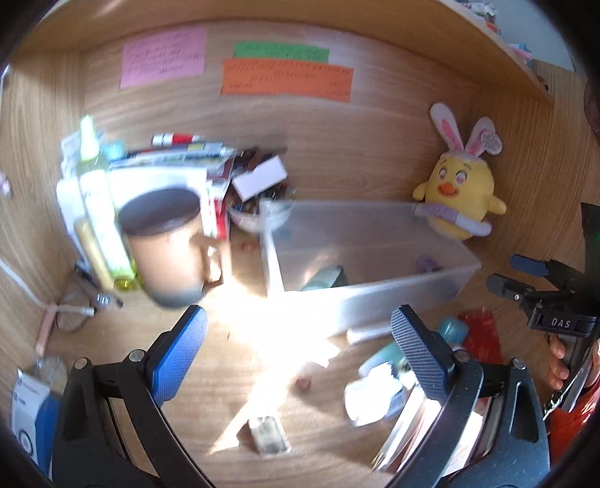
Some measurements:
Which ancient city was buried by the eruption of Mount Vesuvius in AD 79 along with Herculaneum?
Pompeii

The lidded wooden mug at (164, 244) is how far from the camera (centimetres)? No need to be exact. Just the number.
18

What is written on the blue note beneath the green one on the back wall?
The note beneath the green one is orange, not blue, and its handwriting is too blurry to read.

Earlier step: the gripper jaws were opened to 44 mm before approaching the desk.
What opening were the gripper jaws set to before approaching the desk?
44 mm

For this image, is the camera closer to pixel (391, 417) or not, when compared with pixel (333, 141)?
Yep.

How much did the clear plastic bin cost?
I can't tell its price from the photo.

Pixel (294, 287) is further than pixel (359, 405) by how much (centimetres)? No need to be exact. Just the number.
14

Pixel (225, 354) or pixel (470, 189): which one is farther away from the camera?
pixel (470, 189)

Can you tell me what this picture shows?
A two-jawed gripper reaches into a cluttered wooden nook holding a clear plastic bin, a brown mug, a plush toy, bottles, papers and other small items, with notes stuck on the back wall.

